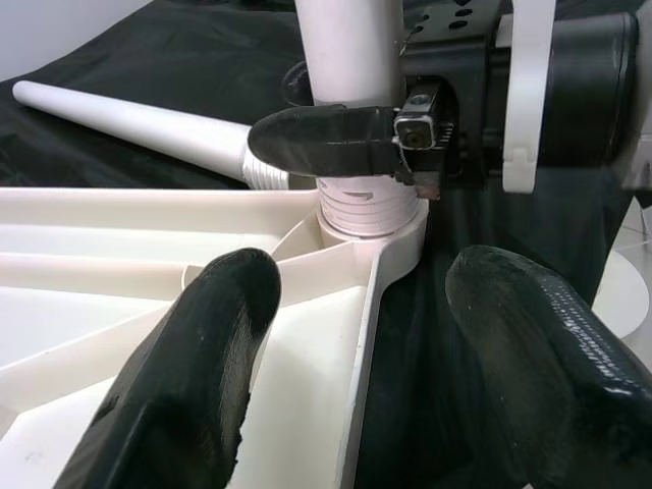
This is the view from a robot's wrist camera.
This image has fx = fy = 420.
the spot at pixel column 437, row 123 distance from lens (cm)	13.0
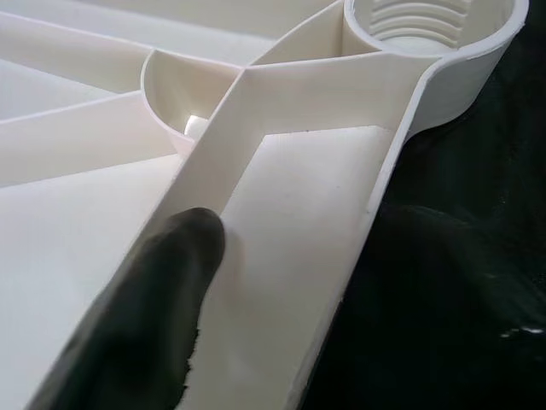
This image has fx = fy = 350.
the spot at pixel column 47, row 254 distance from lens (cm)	14.1
